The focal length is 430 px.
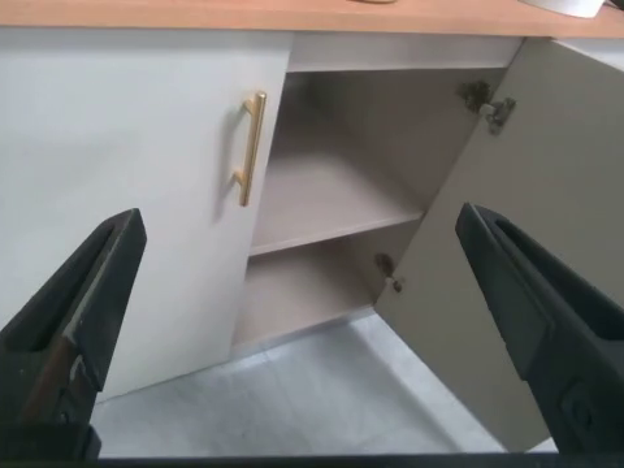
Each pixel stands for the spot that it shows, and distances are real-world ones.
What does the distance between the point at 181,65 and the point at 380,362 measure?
2.683 feet

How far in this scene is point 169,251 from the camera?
523 millimetres

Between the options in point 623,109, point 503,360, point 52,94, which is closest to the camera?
point 52,94

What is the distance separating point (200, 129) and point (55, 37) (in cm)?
15.1

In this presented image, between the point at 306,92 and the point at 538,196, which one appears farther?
the point at 306,92

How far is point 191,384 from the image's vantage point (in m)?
0.81

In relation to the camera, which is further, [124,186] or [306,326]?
[306,326]

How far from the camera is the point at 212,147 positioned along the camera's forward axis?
0.44 m

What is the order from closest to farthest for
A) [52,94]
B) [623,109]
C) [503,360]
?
[52,94]
[623,109]
[503,360]

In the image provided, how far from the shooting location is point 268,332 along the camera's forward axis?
80.8cm

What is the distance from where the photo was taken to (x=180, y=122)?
1.324 ft

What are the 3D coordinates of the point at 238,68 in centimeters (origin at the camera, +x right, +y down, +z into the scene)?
(-6.9, -15.5, 39.2)

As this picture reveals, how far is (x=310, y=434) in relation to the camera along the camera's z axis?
0.86 meters

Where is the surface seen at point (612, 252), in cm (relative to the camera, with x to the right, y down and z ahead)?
(36.9, 2.4, 55.4)

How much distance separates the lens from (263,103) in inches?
16.61

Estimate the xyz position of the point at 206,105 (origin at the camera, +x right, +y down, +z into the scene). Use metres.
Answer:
(-0.103, -0.124, 0.405)

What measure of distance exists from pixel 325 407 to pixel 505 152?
60.4 cm

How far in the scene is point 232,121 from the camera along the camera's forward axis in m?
0.43

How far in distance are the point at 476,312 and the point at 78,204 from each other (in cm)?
62.1

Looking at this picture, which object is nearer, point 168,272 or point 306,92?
point 168,272

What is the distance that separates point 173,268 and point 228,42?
303 millimetres

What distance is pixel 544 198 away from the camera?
1.944 feet

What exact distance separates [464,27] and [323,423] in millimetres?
752
